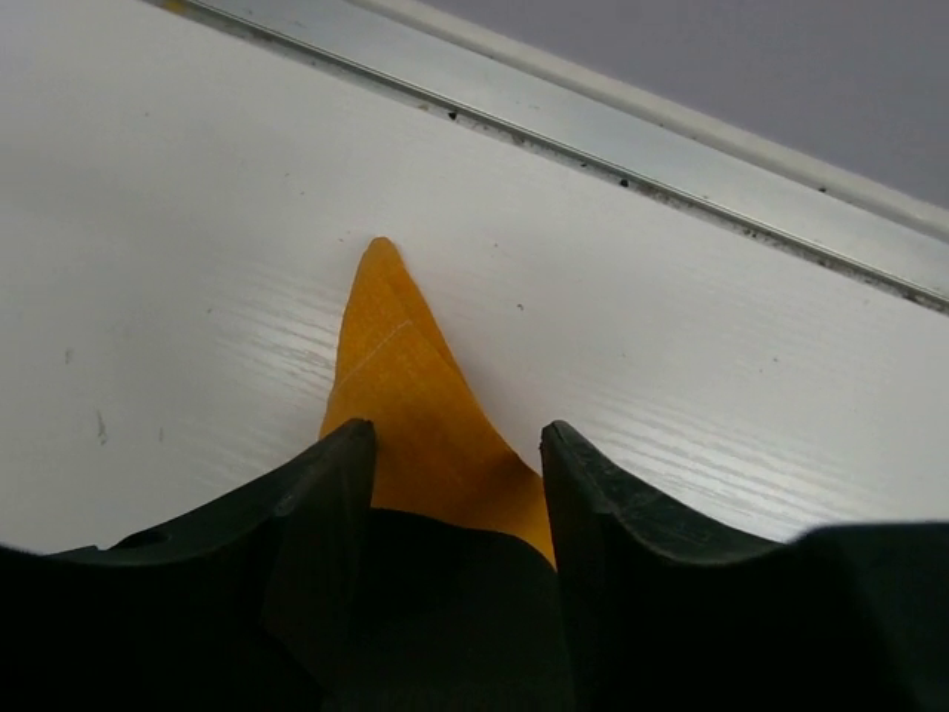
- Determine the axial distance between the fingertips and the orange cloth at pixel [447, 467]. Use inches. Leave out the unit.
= 0.2
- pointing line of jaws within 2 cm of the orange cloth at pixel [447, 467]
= No
